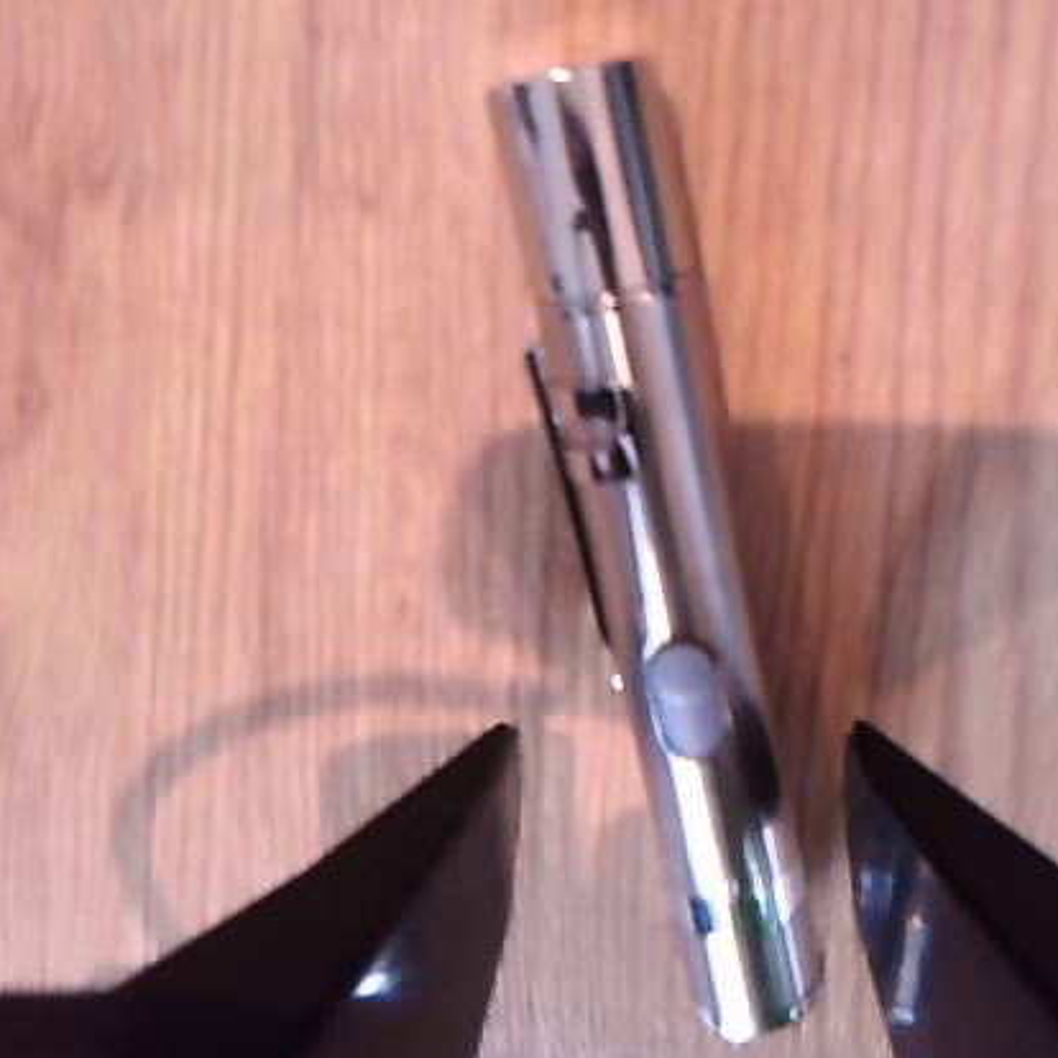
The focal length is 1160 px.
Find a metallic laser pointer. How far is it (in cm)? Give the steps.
Position in the image: (647, 540)
Endpoints: (572, 65), (735, 1043)
Size in pixels = √((735 - 572)² + (1043 - 65)²) = 991 px
True size ≈ 10.9 cm
Depth = focal length × true size / size in pixels = 1160 × 10.9 / 991 = 12.8 cm
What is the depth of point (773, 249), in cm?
12.8
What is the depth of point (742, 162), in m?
0.125
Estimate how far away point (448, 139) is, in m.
0.123
